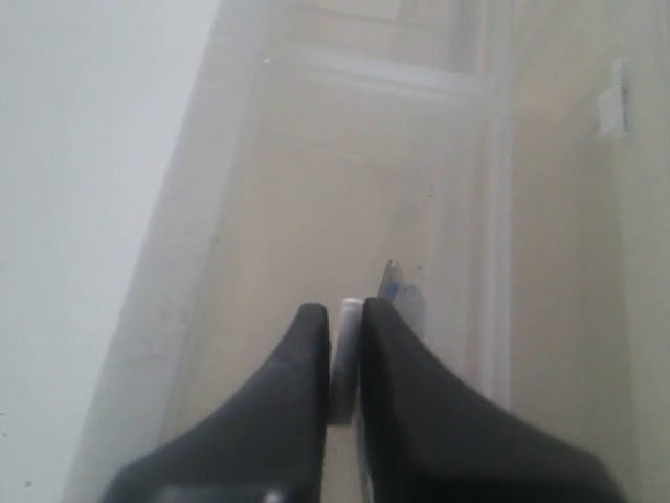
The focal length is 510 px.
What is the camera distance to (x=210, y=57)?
1.343 ft

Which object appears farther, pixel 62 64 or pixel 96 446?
pixel 62 64

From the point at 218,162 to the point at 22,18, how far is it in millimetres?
189

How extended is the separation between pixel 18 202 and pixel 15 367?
0.109m

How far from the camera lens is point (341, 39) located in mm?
336

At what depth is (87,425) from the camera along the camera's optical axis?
0.307 meters

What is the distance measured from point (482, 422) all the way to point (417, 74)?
28.6 cm

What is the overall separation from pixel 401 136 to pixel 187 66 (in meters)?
0.190

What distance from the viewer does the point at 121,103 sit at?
386 mm

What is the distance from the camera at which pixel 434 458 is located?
2.36 inches

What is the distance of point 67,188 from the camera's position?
35.7 centimetres

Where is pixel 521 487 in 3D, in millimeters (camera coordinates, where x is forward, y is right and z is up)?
(51, 19, -26)

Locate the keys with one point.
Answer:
(389,284)

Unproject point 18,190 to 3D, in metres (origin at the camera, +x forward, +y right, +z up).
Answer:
(0.352, -0.213, 0.026)

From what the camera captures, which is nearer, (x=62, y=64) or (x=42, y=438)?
(x=42, y=438)

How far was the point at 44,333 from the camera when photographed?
1.059ft

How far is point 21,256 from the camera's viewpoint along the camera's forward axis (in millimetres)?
337
